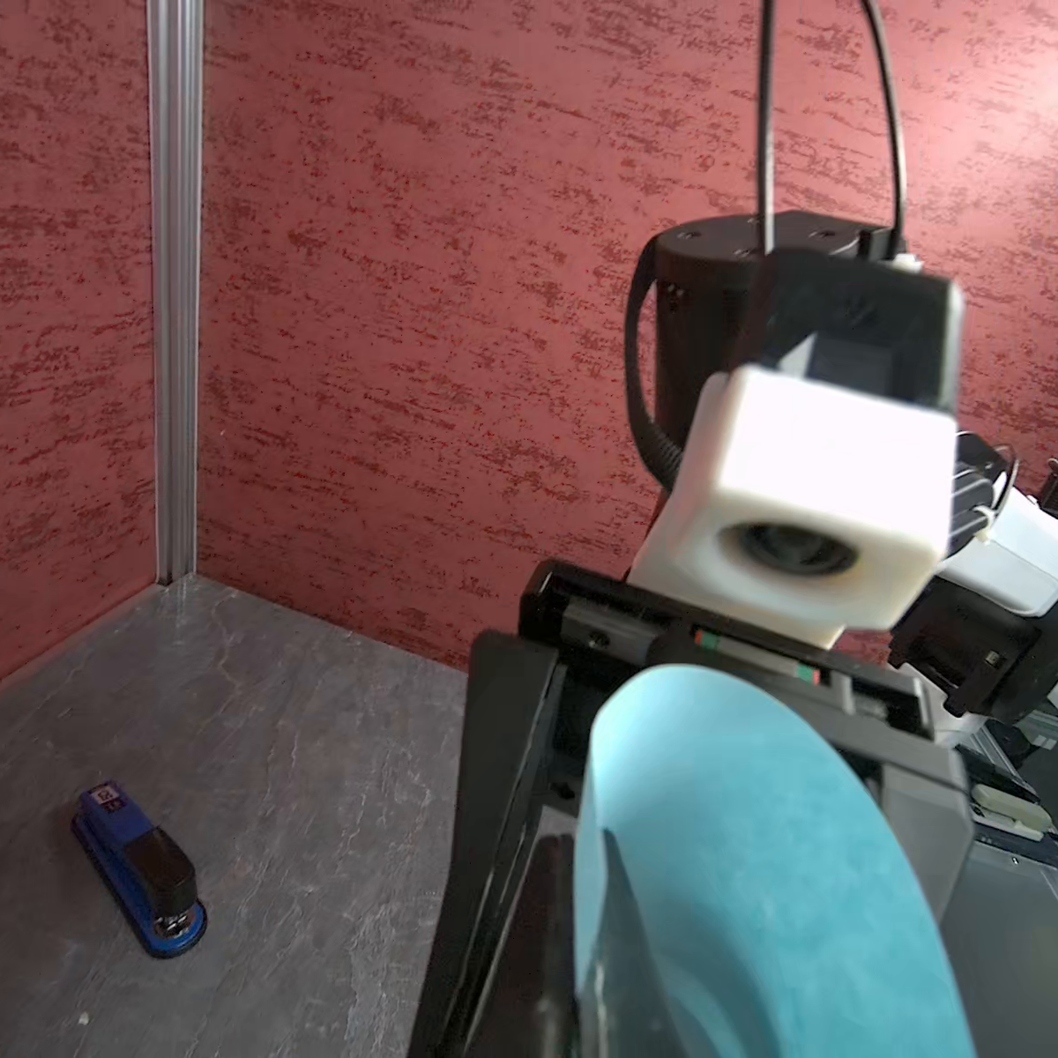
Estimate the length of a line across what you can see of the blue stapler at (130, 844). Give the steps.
True size: about 15.1 cm
Opposite edges: (95, 786), (191, 945)
Size in pixels = sqrt((191 - 95)^2 + (945 - 786)^2) = 186 px
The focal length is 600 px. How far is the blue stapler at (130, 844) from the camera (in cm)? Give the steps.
Distance from the camera = focal length * true size / size in pixels = 600 * 15.1 / 186 = 48.7 cm
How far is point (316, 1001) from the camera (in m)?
0.453
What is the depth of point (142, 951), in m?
0.448
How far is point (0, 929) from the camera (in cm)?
43.5
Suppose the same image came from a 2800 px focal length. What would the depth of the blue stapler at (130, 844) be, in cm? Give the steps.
Distance from the camera = focal length * true size / size in pixels = 2800 * 15.1 / 186 = 227.3 cm
